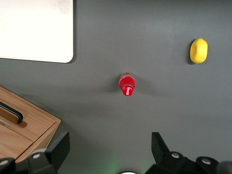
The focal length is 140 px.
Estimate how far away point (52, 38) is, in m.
0.519
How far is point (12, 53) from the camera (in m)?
0.539
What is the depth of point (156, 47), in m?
0.513
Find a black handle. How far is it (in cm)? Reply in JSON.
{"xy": [13, 111], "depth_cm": 45.3}
